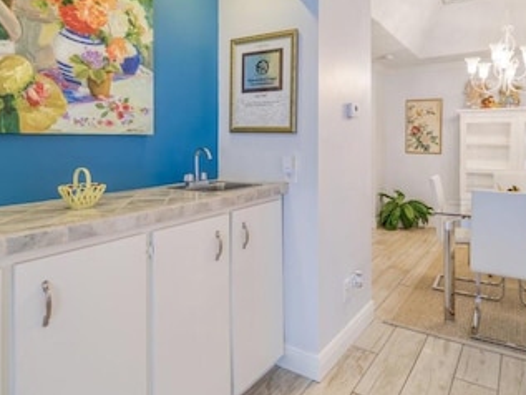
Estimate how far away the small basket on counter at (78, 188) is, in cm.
148.0
